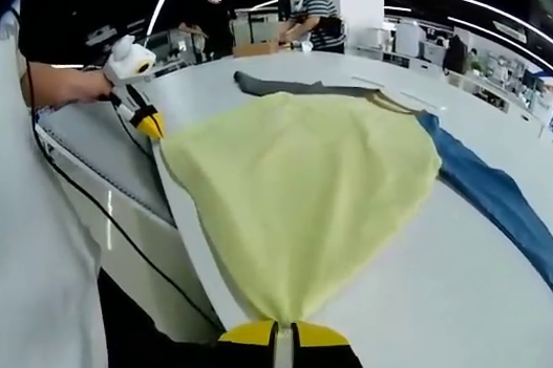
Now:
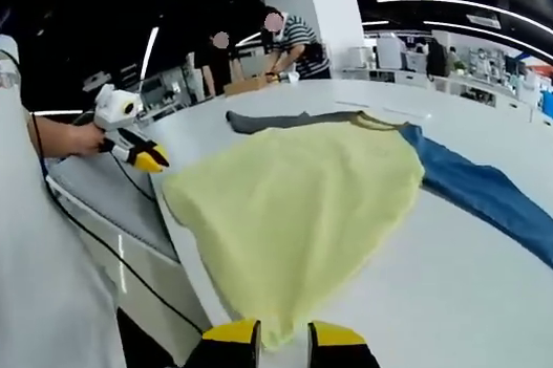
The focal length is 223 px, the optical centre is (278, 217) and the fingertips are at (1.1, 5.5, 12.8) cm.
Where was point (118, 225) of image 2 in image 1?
[109, 181]
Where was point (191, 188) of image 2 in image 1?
[193, 146]
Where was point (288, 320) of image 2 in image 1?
[300, 304]
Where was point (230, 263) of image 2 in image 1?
[235, 234]
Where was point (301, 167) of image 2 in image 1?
[315, 137]
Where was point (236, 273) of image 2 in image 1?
[242, 245]
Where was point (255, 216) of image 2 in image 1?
[263, 183]
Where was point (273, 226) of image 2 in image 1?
[284, 197]
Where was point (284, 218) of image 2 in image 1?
[297, 189]
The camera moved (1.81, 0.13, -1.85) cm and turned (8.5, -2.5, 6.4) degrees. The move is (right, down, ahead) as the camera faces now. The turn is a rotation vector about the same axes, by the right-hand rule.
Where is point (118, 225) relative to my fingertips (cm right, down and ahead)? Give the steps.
Same point in image 1: (109, 181)
Lens distortion: too large to triangulate
Depth by eye ≈ 18.3 cm
Right of the camera ≈ -16.2 cm
Down from the camera ≈ 0.8 cm
From the fingertips = (right, down, depth) - fingertips = (-16.2, 0.8, 18.3) - (1.1, 5.5, 12.8) = (-17.3, -4.7, 5.5) cm
Between the fingers? no
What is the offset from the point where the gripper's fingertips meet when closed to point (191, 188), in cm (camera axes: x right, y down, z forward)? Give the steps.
Same point in image 1: (193, 146)
Lens distortion: too large to triangulate
Depth by eye ≈ 32.6 cm
Right of the camera ≈ -13.5 cm
Down from the camera ≈ -4.6 cm
From the fingertips = (right, down, depth) - fingertips = (-13.5, -4.6, 32.6) - (1.1, 5.5, 12.8) = (-14.6, -10.1, 19.8) cm
Between the fingers? no
